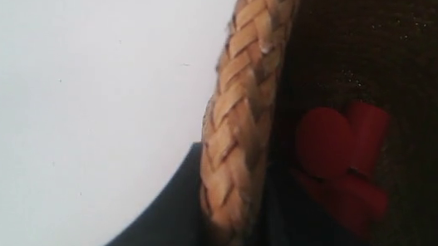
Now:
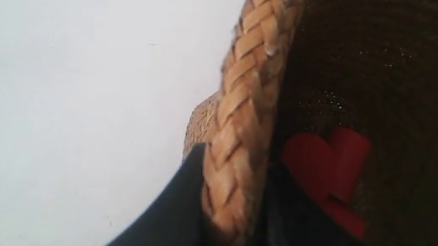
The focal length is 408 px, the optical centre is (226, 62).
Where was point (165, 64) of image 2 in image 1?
[198, 84]
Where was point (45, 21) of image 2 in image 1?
[43, 31]
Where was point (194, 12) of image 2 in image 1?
[229, 5]
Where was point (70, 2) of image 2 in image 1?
[74, 2]
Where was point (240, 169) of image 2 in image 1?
moved
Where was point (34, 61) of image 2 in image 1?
[33, 91]
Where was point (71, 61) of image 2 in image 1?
[80, 89]
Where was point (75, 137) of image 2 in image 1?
[91, 199]
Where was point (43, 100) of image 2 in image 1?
[48, 148]
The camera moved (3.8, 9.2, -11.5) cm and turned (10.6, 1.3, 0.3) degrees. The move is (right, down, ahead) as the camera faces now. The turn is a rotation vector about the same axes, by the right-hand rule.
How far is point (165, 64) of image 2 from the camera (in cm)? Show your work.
Match in image 1: (198, 84)
Lens distortion: small
With the camera's turn undone = (198, 84) rotated by (-10.6, -1.3, -0.3) degrees = (188, 162)
Parallax in y = 162 − 64 = 98 px
Pixels from centre = 162 − 62 = 100 px
Depth = (focal length × move down − pixels from centre × move ahead) ÷ parallax = (408 × 9.2 − 100 × (-11.5)) ÷ 98 = (3753.6 − (-1150)) ÷ 98 = 4903.6 ÷ 98 = 50.0 cm
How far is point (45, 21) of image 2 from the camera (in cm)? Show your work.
Match in image 1: (43, 31)
Lens distortion: small
With the camera's turn undone = (43, 31) rotated by (-10.6, -1.3, -0.3) degrees = (31, 108)
Parallax in y = 108 − 21 = 87 px
Pixels from centre = 108 − 62 = 46 px
Depth = (focal length × move down − pixels from centre × move ahead) ÷ parallax = (408 × 9.2 − 46 × (-11.5)) ÷ 87 = (3753.6 − (-529)) ÷ 87 = 4282.6 ÷ 87 = 49.2 cm
